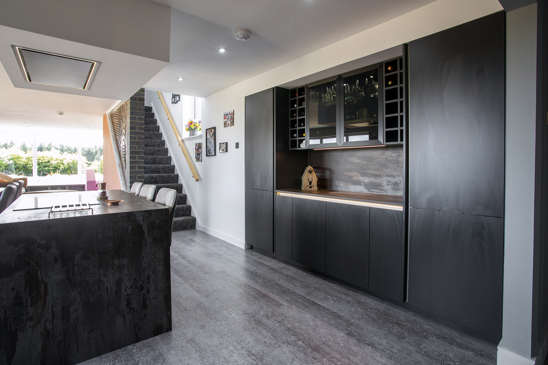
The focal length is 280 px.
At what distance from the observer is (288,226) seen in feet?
11.4

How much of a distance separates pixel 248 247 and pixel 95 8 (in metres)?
3.25

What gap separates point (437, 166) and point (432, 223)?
431 millimetres

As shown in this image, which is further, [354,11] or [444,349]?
[354,11]

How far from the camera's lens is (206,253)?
157 inches

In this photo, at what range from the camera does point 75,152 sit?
39.7 ft

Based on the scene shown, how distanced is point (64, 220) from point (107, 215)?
224mm

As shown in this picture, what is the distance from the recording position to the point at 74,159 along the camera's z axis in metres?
12.1

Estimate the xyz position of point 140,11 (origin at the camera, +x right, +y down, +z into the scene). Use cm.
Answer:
(-104, -134, 221)

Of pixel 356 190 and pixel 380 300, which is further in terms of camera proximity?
pixel 356 190

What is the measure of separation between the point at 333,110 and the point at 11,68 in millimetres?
2886

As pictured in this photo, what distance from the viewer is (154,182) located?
5.97 metres

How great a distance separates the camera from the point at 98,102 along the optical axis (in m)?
5.99

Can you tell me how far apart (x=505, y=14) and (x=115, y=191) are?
13.3ft

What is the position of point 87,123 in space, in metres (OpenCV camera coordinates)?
(-5.92, -1.88, 8.97)

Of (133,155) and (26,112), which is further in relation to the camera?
(26,112)

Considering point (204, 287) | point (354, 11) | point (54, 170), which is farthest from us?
point (54, 170)

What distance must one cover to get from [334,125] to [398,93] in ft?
2.41

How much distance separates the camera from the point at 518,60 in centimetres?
167

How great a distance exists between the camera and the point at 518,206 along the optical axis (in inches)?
66.7

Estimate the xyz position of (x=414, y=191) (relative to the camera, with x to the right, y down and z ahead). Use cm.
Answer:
(111, 7, 224)

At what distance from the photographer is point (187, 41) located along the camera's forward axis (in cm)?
291

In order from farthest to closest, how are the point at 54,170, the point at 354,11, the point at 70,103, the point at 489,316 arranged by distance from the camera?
the point at 54,170
the point at 70,103
the point at 354,11
the point at 489,316
